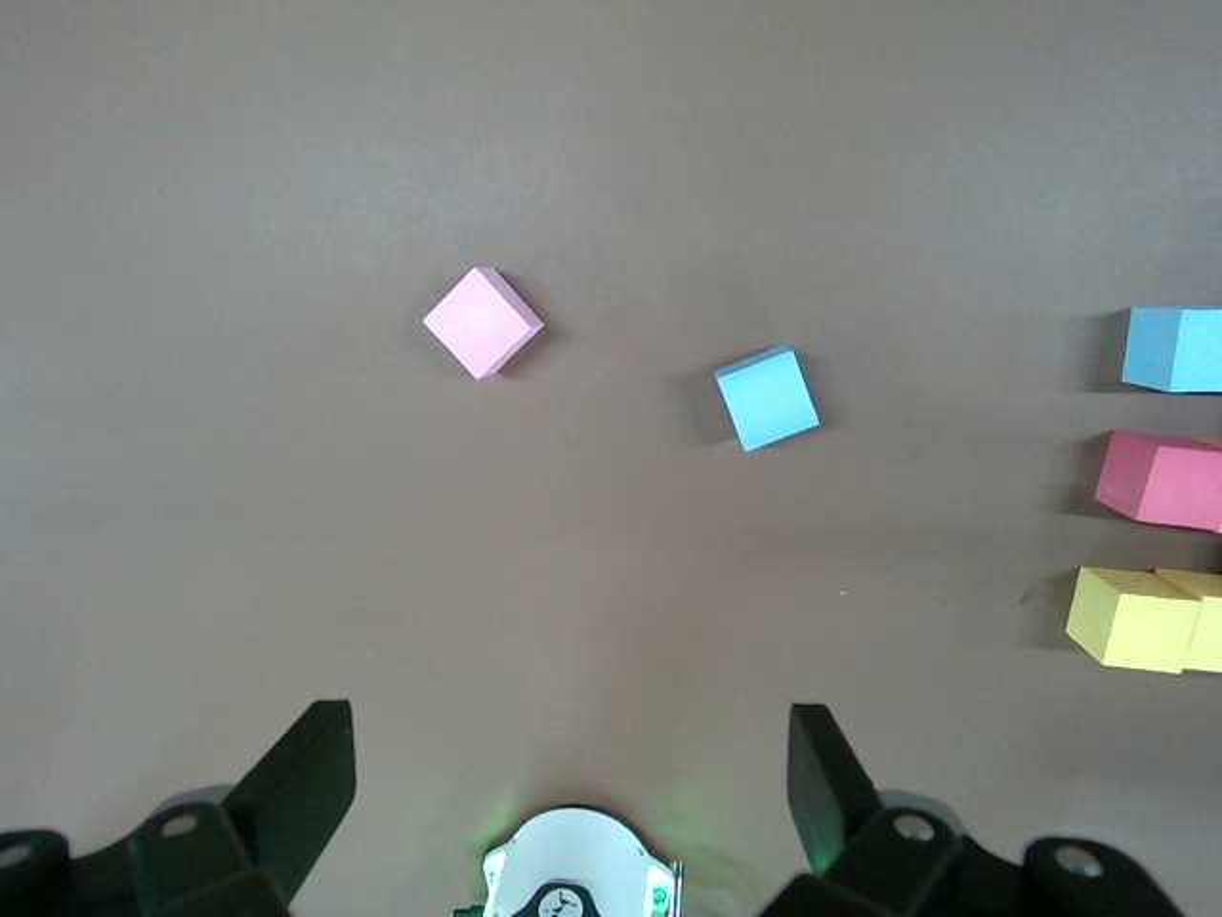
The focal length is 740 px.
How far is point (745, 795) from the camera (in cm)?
70.7
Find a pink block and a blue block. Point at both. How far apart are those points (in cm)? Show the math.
Pink block: at (482, 319), depth ~ 56.3 cm
Blue block: at (766, 392), depth ~ 55.6 cm
Offset in the image plane ~ 22.2 cm
Depth offset = 56.3 - 55.6 = 0.7 cm
Distance = sqrt(offset in the image plane**2 + depth offset**2) = sqrt(22.2**2 + 0.7**2) = 22.2 cm
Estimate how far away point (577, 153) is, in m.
0.585
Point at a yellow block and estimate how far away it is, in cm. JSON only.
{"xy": [1131, 619], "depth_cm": 57.4}
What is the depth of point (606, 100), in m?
0.574
